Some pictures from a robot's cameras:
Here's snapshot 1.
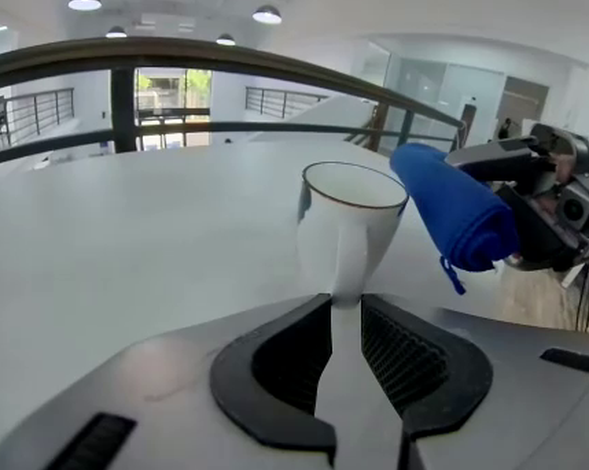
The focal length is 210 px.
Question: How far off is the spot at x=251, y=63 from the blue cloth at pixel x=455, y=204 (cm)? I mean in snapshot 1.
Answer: 66.3 centimeters

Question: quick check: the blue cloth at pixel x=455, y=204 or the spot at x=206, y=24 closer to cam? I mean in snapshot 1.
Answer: the blue cloth at pixel x=455, y=204

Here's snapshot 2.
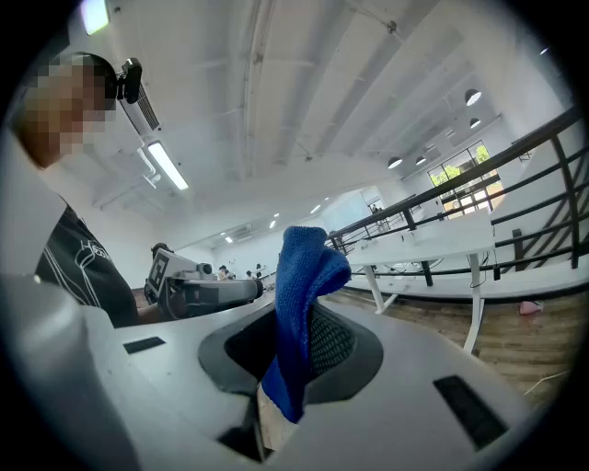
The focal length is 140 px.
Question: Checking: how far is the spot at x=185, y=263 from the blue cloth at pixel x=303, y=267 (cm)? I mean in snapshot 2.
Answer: 20.3 centimeters

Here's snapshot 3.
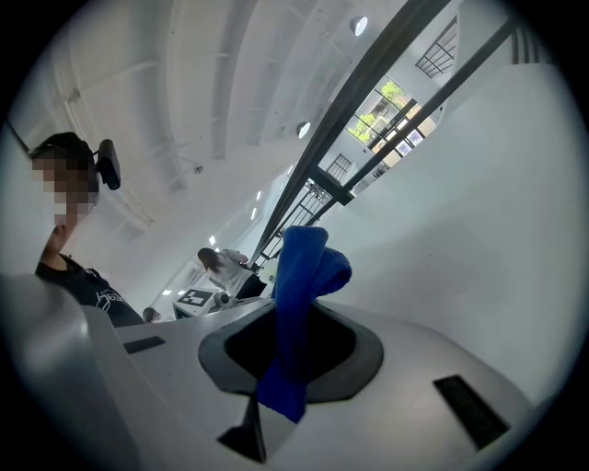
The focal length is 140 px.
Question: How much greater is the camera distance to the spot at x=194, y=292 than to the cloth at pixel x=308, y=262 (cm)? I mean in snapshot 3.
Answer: 12.8 centimeters

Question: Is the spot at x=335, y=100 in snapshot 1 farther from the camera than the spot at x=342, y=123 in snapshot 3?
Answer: yes

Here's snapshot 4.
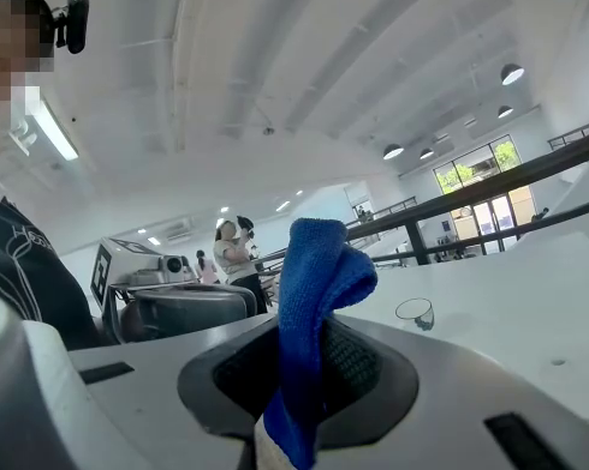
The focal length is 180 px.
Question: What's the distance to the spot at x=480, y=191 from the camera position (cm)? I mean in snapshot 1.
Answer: 9.7 centimeters

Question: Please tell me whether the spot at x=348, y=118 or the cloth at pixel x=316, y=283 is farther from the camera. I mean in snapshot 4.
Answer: the spot at x=348, y=118

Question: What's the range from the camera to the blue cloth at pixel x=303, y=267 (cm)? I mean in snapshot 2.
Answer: 9.7 centimeters

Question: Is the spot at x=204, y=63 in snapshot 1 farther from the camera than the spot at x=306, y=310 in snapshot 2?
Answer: yes

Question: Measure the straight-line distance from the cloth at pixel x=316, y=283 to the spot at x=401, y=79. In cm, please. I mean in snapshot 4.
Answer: 539.2 centimeters

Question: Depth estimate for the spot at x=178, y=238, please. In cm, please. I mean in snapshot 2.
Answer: 314.7 centimeters

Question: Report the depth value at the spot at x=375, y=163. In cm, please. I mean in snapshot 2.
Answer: 570.7 centimeters

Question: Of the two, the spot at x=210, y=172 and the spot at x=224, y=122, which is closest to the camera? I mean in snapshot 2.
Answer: the spot at x=224, y=122

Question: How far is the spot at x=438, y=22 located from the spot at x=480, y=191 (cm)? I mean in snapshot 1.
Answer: 373.2 centimeters

